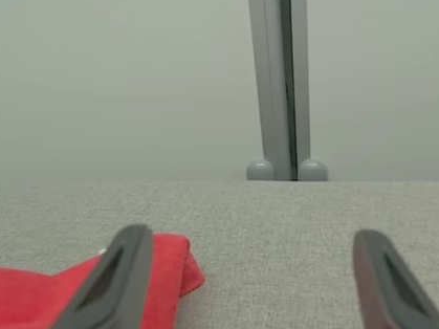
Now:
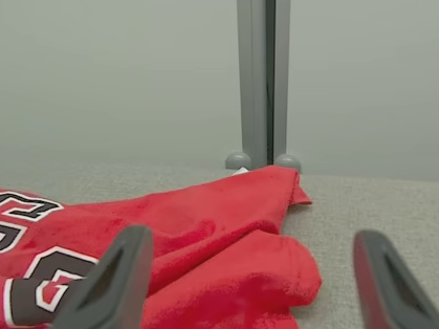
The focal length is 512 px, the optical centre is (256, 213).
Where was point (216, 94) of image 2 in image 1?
[232, 100]
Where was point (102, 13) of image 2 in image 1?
[107, 22]
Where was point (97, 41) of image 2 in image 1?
[104, 52]
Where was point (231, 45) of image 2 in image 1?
[244, 47]
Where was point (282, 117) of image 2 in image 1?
[304, 121]
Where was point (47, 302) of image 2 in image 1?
out of view
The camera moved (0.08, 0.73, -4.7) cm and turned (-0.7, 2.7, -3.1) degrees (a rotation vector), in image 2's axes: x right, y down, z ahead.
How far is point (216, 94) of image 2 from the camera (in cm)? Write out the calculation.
Match in image 1: (232, 100)
Lens distortion: small
With the camera's turn undone = (232, 100) rotated by (0.7, -2.7, 3.1) degrees = (214, 91)
Disparity in y = 91 - 94 = -3 px, too small to triangulate
Estimated depth ≈ 69.3 cm
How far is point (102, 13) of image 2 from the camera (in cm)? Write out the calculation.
Match in image 1: (107, 22)
Lens distortion: small
With the camera's turn undone = (107, 22) rotated by (0.7, -2.7, 3.1) degrees = (91, 3)
Disparity in x = 91 - 102 = -11 px
Pixels from centre = 91 - 256 = -165 px
Depth = (focal length · move right - pixels from centre · move ahead) / disparity = (512 · 0.08 - (-165) · (-4.7)) / (-11) = (40.96 - 775.5) / (-11) = -734.54 / (-11) = 66.8 cm
